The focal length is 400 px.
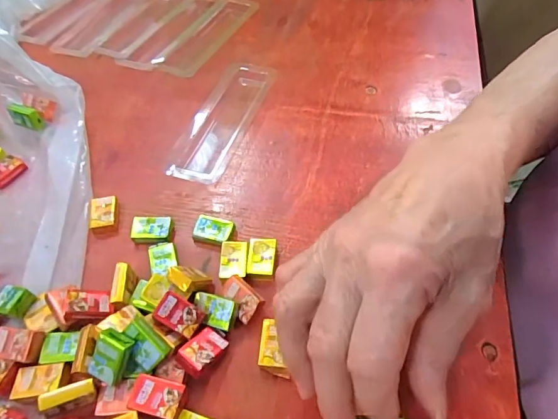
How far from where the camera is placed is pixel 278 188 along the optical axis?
11.60 inches

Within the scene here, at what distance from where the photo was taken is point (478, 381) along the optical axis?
0.212m

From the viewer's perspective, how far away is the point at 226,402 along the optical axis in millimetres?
210

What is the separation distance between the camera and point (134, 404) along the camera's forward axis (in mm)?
197

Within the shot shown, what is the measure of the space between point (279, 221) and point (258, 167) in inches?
2.05

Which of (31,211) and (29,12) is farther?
(29,12)

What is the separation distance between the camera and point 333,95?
0.350 m

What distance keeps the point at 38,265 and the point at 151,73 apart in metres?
0.195

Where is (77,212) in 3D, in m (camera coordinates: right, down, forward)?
(-0.139, 0.002, 0.277)

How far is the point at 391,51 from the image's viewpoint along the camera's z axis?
388mm

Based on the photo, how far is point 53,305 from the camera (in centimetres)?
23.3

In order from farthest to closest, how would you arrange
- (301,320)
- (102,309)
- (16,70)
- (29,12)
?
(29,12)
(16,70)
(102,309)
(301,320)

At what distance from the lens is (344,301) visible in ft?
0.548

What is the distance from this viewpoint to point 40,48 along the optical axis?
395 mm

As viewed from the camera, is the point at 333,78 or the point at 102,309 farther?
the point at 333,78

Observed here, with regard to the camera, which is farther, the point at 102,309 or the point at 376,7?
the point at 376,7

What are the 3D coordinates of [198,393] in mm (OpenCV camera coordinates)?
(-42, 96, 211)

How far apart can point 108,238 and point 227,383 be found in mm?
127

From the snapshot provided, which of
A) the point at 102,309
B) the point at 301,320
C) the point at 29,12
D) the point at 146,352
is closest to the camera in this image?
the point at 301,320

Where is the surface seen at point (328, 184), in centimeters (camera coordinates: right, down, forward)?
(3.6, -1.9, 29.2)

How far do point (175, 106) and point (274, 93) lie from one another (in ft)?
0.288

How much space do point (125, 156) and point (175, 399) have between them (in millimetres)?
195

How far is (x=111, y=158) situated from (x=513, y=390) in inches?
12.14
